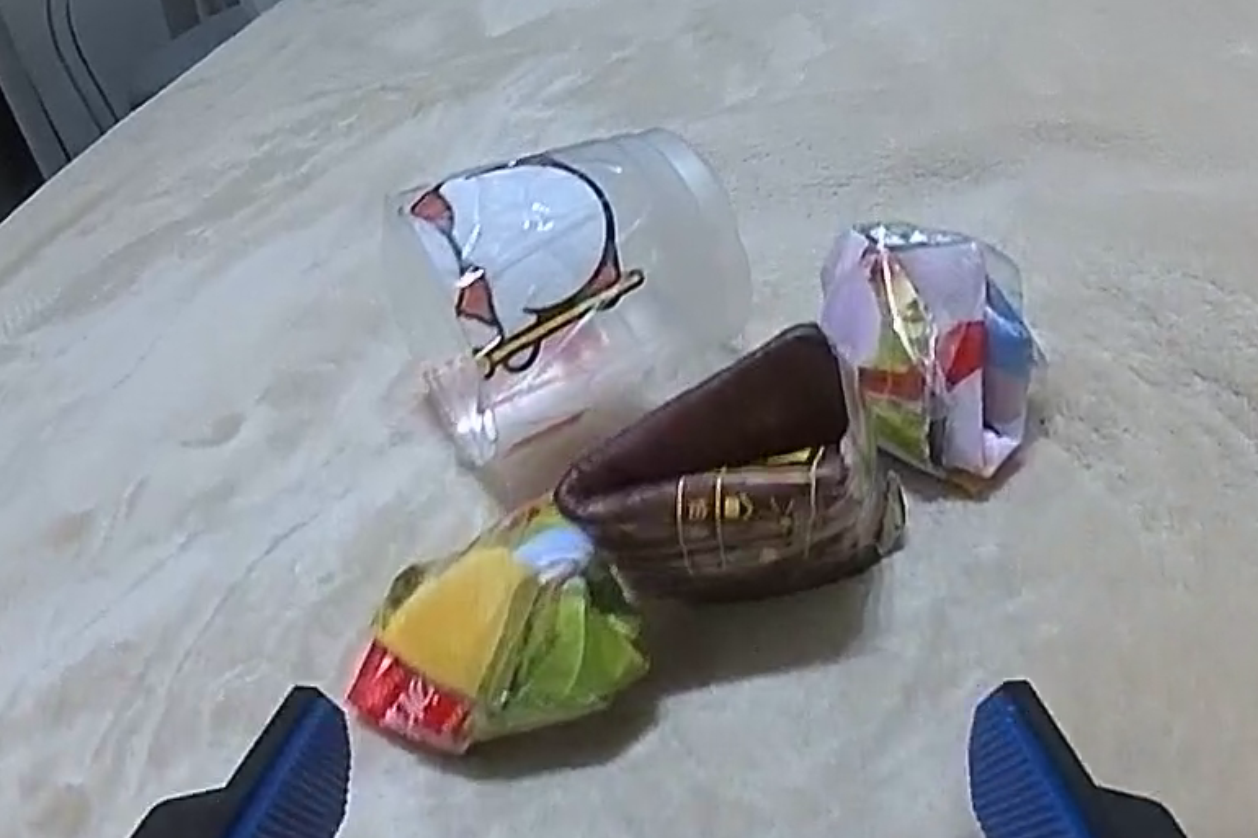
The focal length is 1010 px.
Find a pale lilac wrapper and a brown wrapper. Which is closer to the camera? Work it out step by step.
Pale lilac wrapper: at (935, 347), depth ≈ 19.5 cm
Brown wrapper: at (747, 494), depth ≈ 16.0 cm
Compare the depths: 16.0 < 19.5
Closer: brown wrapper
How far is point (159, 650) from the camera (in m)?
0.227
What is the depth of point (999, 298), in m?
0.194
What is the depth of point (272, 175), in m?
0.451
